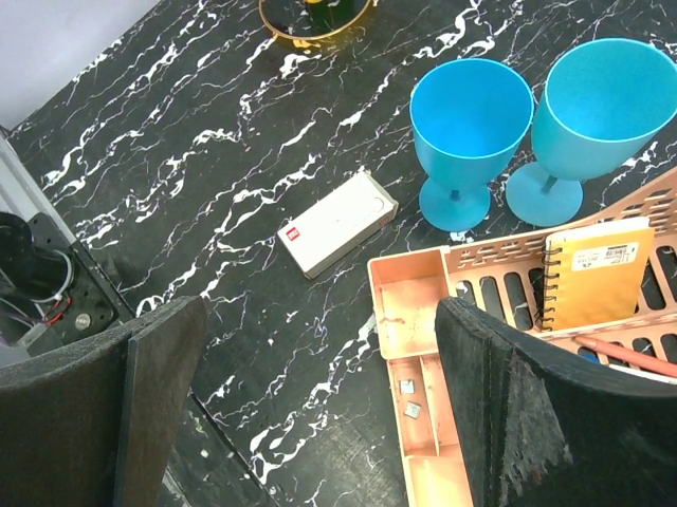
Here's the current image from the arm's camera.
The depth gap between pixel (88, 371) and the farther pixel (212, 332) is thirty-eight centimetres.
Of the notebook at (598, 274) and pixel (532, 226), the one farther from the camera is pixel (532, 226).
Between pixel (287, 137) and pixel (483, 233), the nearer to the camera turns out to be pixel (483, 233).
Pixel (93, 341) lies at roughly ten centimetres from the camera.
